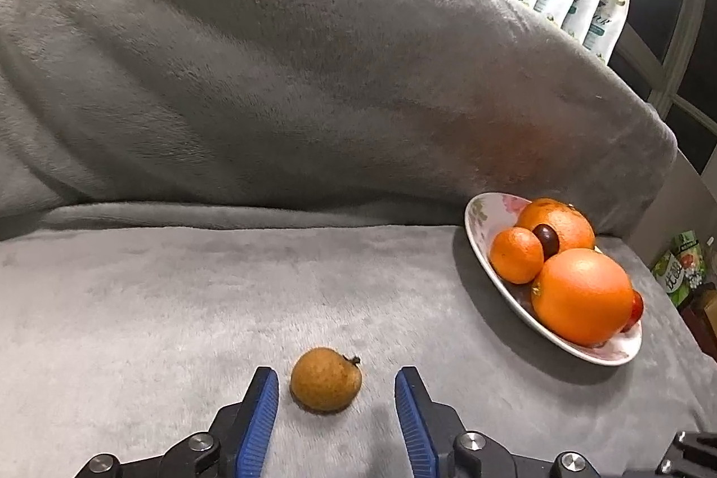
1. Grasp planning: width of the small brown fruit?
2.9 centimeters
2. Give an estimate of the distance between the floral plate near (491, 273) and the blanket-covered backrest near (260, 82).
16.5 centimeters
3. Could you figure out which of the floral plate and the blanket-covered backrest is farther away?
the floral plate
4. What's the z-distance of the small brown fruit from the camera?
13.3 centimeters
